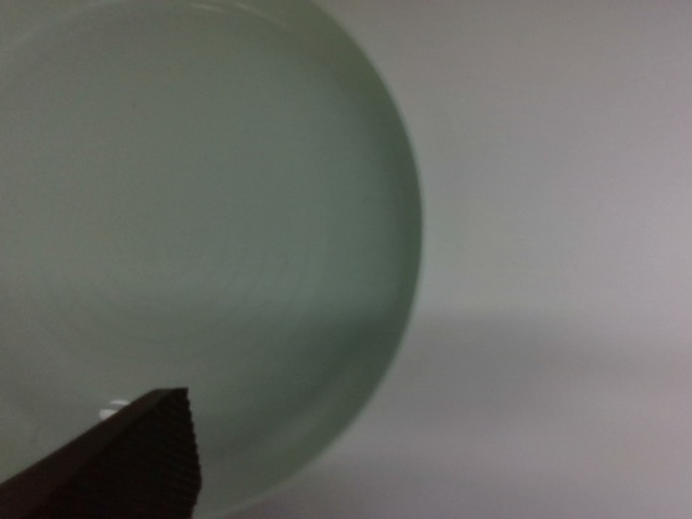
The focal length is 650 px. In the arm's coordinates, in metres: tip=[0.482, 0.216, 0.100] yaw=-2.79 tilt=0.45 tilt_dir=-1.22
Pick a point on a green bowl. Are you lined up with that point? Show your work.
Green bowl: at (156, 247)
Where the gripper would land: (446, 388)
Gap right in the image ≈ -0.103 m
Gap up in the image ≈ 0.050 m
Image right, in the arm's axes = (cos(yaw), sin(yaw)) = (cos(-2.79), sin(-2.79)) = (-0.939, -0.344)
Image up, in the arm's axes = (-sin(yaw), cos(yaw)) = (0.344, -0.939)
Move = gap right × image right + gap up × image up = -0.103 × (-0.939, -0.344) + 0.050 × (0.344, -0.939) = (0.114, -0.012) m
Target = tip + move = (0.482, 0.216) + (0.114, -0.012) = (0.596, 0.204) m
Distance to move = √(0.114² + (-0.012)²) = 0.115 m
Lined up (within 0.02 m)? 0.115 ≥ 0.02, so no
